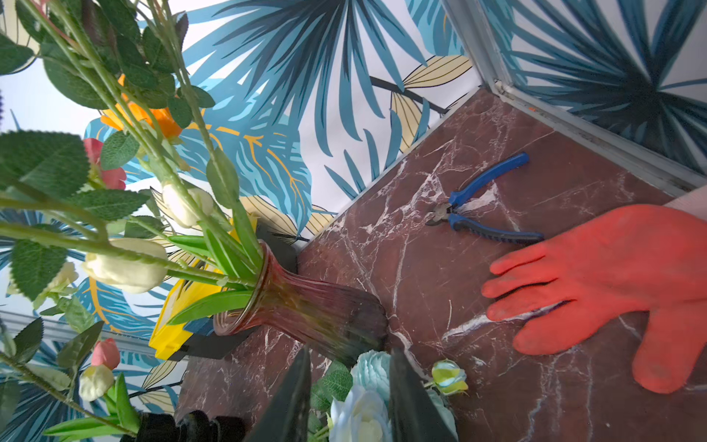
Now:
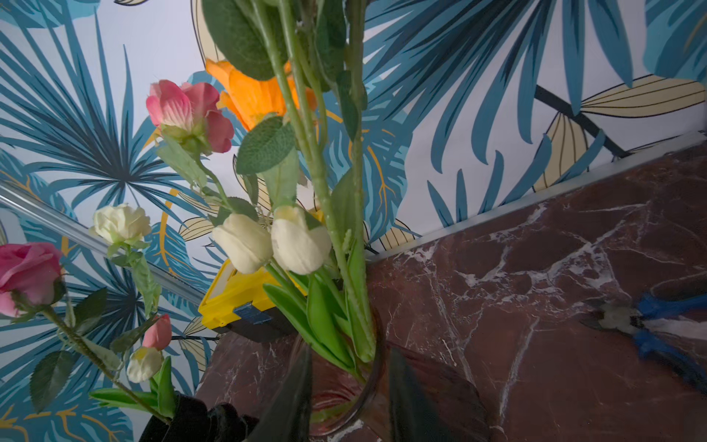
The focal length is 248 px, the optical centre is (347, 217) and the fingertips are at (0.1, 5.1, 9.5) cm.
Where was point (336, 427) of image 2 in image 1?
[235, 322]
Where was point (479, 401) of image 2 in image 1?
[376, 302]
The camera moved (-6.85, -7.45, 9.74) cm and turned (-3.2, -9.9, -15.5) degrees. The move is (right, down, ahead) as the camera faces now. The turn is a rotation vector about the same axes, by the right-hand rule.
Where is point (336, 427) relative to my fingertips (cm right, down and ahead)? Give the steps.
In image 1: (235, 322)
Lens distortion: small
Corrected for the turn = (235, 322) rotated by (3.2, 9.9, 15.5) degrees = (265, 275)
Parallax in y = 275 − 427 = -152 px
Pixels from centre = 275 − 217 = 58 px
Depth = (focal length × move down − pixels from centre × move ahead) / parallax = (248 × (-7.45) − 58 × 9.74) / (-152) = (-1847.6 − 564.92) / (-152) = -2412.52 / (-152) = 15.9 cm
Right of the camera ≈ -0.7 cm
Down from the camera ≈ 12.5 cm
Offset = (right, down, depth) − fingertips = (-0.7, 12.5, 15.9) − (0.1, 5.1, 9.5) = (-0.8, 7.4, 6.4) cm
If I closed now, would that point be between the fingertips? no
